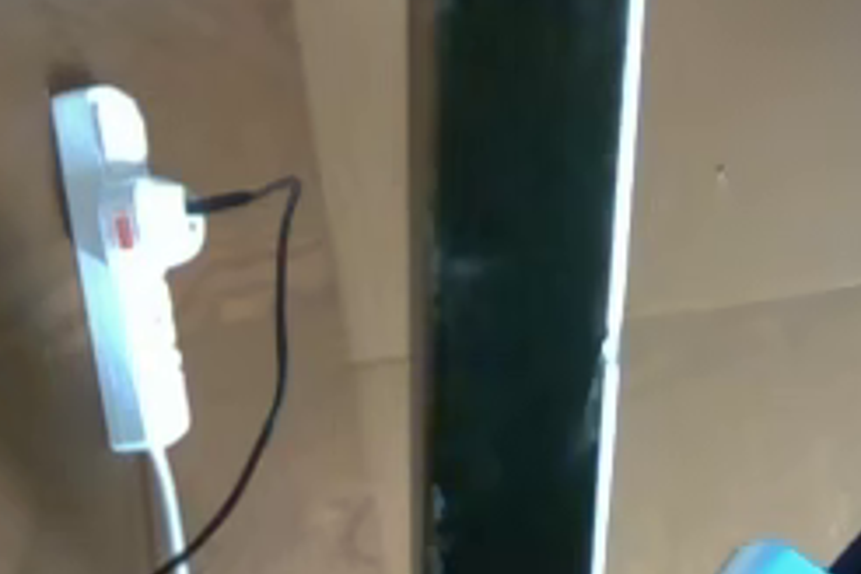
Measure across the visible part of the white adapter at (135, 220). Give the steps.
Real size ≈ 20.6 cm
Edge pixels: (112, 90), (174, 441)
Size in the image = √((174 − 112)² + (441 − 90)²) = 356 px
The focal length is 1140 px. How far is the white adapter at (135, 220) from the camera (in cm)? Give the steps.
Distance from the camera = focal length × real size ÷ size in the image = 1140 × 20.6 ÷ 356 = 66.0 cm
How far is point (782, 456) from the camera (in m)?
0.991
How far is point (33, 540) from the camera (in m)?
0.558
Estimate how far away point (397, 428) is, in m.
1.082
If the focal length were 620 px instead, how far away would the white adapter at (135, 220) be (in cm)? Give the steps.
Distance from the camera = focal length × real size ÷ size in the image = 620 × 20.6 ÷ 356 = 35.9 cm
